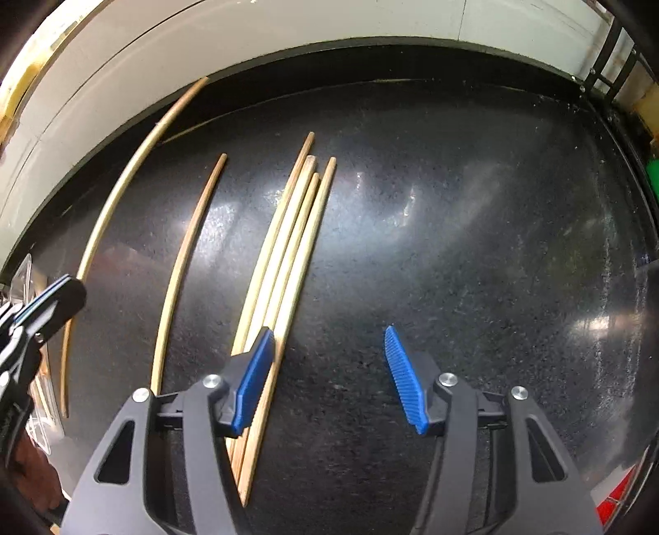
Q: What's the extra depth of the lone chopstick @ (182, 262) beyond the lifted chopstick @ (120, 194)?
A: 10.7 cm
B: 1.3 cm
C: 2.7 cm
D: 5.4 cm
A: D
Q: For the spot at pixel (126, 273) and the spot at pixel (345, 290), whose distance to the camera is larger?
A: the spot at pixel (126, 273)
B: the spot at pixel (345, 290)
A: A
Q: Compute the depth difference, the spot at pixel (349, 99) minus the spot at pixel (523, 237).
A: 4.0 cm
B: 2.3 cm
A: A
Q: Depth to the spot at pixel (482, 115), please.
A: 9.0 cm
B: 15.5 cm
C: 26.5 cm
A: B
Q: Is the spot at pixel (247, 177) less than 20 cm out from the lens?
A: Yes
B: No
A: A
